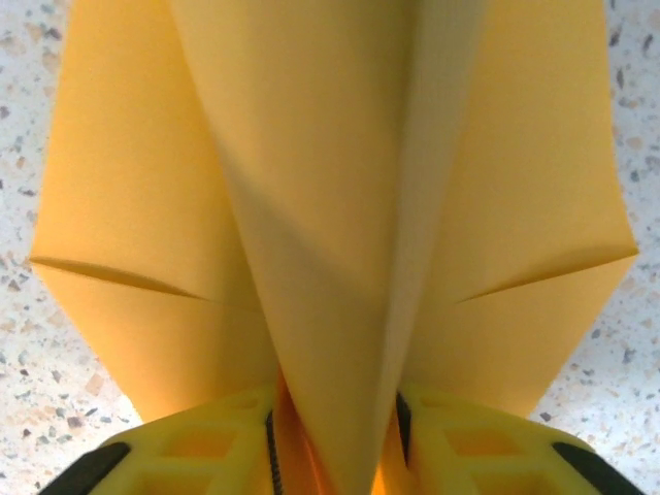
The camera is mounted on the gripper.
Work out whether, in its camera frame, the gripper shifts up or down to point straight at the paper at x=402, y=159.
Up.

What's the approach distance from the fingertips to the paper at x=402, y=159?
0.007 m.

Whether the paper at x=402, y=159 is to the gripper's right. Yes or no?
Yes.

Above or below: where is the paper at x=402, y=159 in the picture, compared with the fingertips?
Above.

